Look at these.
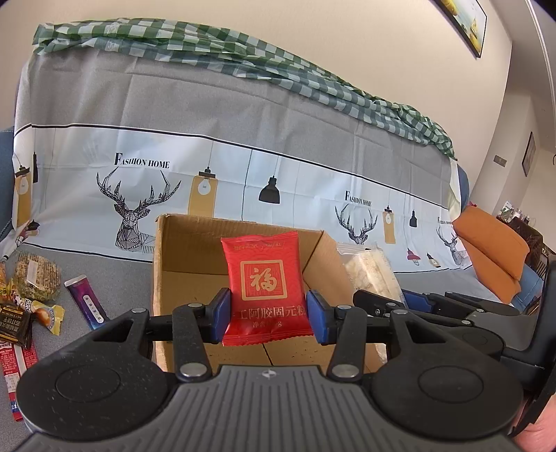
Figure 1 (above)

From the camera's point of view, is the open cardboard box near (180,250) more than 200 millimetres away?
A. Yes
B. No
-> A
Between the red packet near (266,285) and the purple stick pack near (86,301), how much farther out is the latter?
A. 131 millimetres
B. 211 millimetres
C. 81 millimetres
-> A
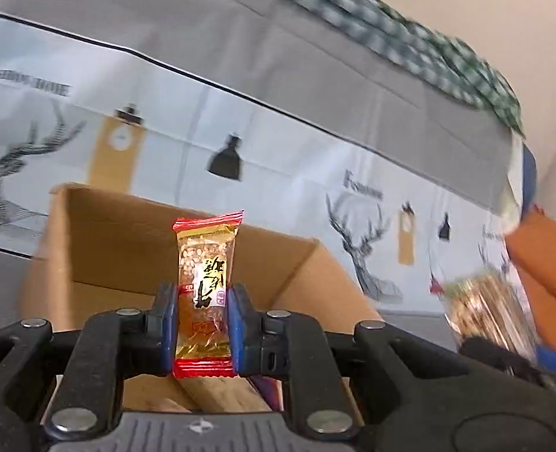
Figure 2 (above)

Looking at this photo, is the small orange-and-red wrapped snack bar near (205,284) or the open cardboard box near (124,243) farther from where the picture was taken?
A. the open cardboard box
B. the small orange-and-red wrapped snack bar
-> A
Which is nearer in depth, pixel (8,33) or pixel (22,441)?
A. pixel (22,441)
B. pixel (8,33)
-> A
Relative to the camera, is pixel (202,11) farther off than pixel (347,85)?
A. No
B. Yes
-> A
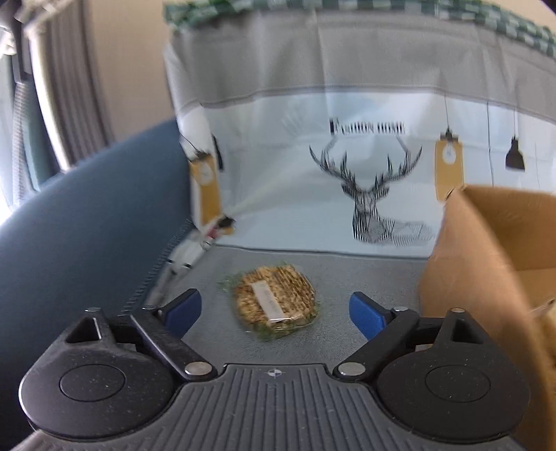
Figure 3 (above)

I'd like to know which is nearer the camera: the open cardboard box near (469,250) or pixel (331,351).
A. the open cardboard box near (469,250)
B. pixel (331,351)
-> A
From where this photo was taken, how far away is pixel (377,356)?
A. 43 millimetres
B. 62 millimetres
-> B
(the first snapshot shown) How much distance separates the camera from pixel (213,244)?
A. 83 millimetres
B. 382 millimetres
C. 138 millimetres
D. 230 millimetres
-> B
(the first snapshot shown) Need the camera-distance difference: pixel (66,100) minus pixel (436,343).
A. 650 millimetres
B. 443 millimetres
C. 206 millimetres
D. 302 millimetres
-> D
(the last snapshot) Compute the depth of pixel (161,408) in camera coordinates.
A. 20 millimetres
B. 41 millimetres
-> B
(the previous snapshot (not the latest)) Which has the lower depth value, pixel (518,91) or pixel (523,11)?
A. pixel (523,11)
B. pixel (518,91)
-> A
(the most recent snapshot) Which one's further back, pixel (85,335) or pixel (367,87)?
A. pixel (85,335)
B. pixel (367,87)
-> B
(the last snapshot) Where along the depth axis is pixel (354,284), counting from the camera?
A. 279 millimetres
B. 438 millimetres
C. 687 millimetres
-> A
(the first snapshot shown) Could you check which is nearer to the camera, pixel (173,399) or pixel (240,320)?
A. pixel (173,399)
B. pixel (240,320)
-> A
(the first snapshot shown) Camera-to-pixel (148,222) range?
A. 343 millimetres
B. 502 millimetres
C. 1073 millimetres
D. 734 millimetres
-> B
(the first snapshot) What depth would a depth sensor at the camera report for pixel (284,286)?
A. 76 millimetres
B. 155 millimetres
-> B
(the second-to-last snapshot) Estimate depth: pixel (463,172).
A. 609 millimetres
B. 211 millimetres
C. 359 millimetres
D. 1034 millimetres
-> D
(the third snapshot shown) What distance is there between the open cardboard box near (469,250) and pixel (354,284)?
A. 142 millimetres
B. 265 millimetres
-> A
